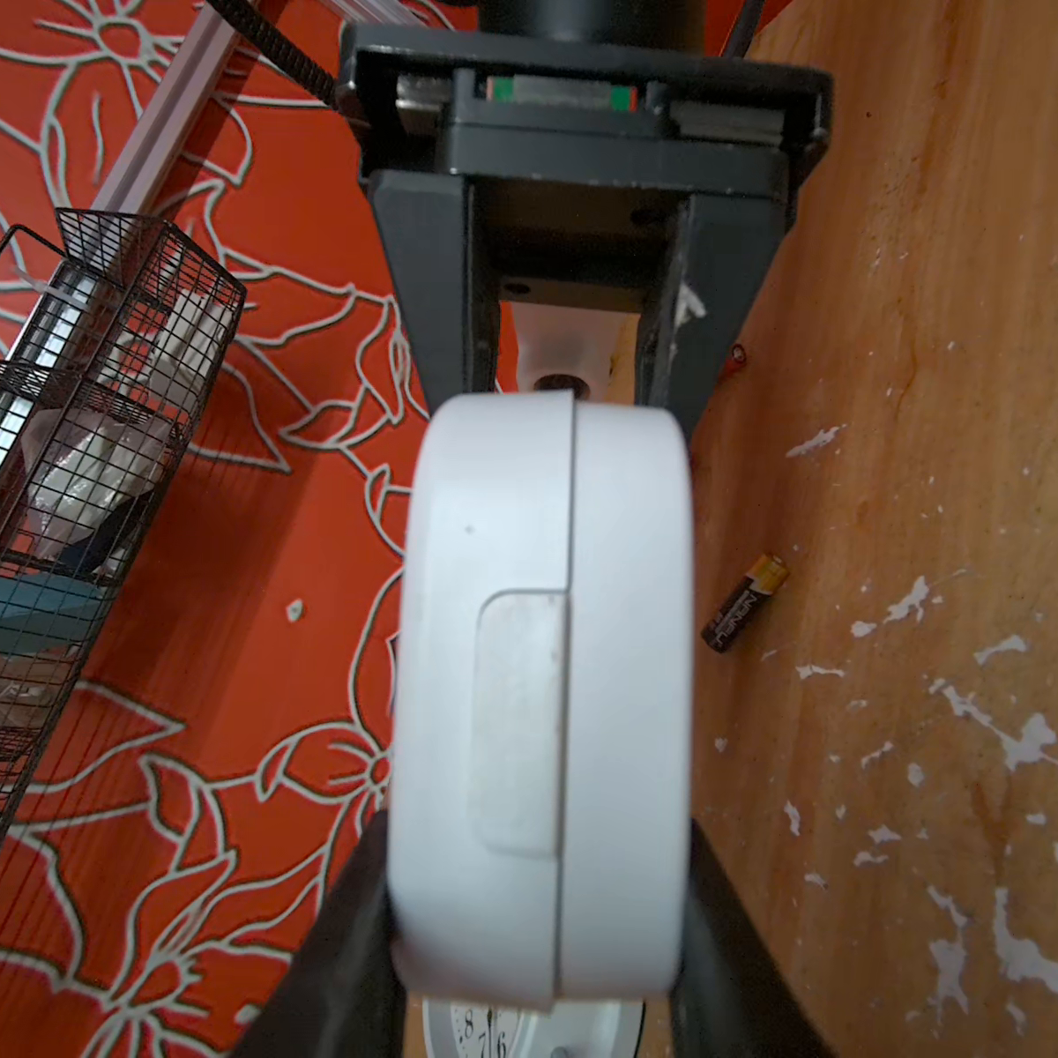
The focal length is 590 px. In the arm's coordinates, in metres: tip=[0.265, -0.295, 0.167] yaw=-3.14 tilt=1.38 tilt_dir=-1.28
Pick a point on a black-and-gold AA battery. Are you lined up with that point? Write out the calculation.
Black-and-gold AA battery: at (764, 578)
Spot straight below the gripper: (1018, 951)
Gap right in the image ≈ -0.032 m
Gap up in the image ≈ 0.131 m
Image right, in the arm's axes = (cos(yaw), sin(yaw)) = (cos(-3.14), sin(-3.14)) = (-1.000, -0.002)
Image up, in the arm's axes = (-sin(yaw), cos(yaw)) = (0.002, -1.000)
Move = gap right × image right + gap up × image up = -0.032 × (-1.000, -0.002) + 0.131 × (0.002, -1.000) = (0.032, -0.131) m
Target = tip + move = (0.265, -0.295) + (0.032, -0.131) = (0.297, -0.426) m
Length of the move = √(0.032² + (-0.131)²) = 0.135 m
Lined up (within 0.02 m)? 0.135 ≥ 0.02, so no
